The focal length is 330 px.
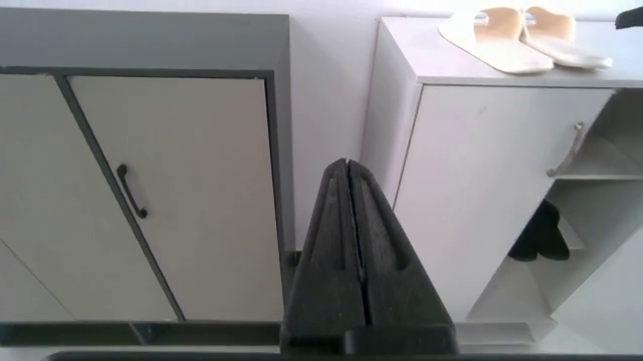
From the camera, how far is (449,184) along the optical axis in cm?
54.5

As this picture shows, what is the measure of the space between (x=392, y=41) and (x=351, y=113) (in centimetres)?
25.7

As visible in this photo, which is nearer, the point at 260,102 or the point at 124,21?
the point at 260,102

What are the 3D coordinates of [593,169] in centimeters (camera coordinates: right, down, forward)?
(57.0, -3.0, 67.4)

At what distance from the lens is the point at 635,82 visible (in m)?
0.44

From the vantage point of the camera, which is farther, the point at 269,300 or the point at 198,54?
the point at 269,300

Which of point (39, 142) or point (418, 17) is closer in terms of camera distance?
point (39, 142)

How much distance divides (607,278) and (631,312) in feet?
0.36

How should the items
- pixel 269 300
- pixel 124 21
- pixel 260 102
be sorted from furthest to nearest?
pixel 269 300 → pixel 124 21 → pixel 260 102

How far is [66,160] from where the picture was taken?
0.50 metres

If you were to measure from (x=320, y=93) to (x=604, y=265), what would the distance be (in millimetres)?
734

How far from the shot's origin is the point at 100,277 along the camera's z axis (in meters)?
0.70

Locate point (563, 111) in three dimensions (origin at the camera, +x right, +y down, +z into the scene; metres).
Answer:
(0.350, -0.104, 0.466)

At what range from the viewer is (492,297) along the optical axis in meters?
0.92

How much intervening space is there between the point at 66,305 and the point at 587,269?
1.22 meters

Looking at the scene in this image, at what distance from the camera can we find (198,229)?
1.962 ft

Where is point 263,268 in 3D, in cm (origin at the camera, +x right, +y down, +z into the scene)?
(-11.3, 17.3, 67.8)

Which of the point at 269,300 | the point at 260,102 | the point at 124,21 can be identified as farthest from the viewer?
the point at 269,300

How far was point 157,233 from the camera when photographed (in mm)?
604

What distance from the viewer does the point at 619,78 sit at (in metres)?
0.45

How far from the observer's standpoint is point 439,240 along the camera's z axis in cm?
64.4

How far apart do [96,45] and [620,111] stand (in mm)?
982

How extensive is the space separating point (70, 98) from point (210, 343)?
74.4cm
